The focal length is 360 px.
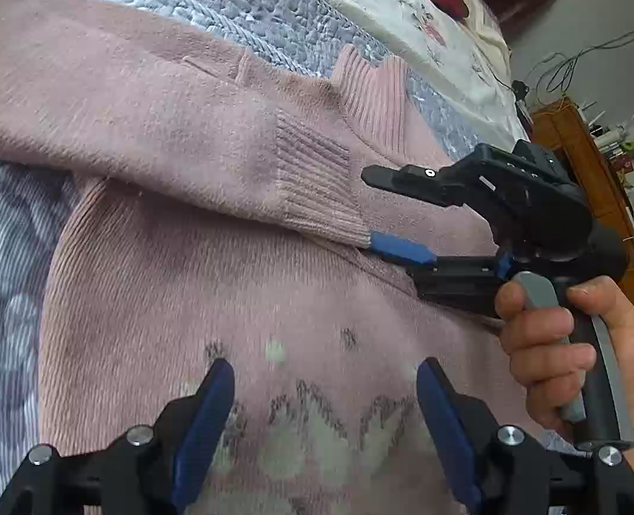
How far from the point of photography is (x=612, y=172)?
152.6 cm

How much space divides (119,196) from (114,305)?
0.045 m

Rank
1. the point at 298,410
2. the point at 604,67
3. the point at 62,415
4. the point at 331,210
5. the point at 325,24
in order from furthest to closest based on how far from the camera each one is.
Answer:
the point at 604,67 > the point at 325,24 > the point at 331,210 > the point at 298,410 > the point at 62,415

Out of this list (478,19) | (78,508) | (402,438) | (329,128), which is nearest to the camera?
(78,508)

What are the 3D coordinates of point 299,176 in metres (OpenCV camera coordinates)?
(-0.011, -0.052, 0.228)

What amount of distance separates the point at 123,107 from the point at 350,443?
8.19 inches

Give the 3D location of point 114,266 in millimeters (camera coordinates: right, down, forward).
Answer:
(-79, 3, 127)

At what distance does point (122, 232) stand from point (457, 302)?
23.3cm

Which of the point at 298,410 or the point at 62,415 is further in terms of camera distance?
the point at 298,410

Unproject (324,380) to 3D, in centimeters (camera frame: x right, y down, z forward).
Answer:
(0.4, 6.4, 18.1)

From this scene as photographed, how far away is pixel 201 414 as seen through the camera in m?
0.090

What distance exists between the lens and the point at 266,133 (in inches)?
8.60

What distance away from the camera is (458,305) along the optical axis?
267mm

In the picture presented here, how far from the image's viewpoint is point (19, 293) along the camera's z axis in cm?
9.7

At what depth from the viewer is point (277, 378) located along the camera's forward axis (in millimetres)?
163

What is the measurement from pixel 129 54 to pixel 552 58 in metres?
2.331

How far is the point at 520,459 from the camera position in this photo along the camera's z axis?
0.064m

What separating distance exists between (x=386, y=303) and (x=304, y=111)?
163 mm

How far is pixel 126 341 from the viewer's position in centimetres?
12.0

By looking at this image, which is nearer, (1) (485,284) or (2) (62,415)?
(2) (62,415)

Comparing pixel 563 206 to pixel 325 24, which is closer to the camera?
pixel 563 206

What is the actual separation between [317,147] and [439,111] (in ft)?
1.035

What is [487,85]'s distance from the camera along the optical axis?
767 millimetres
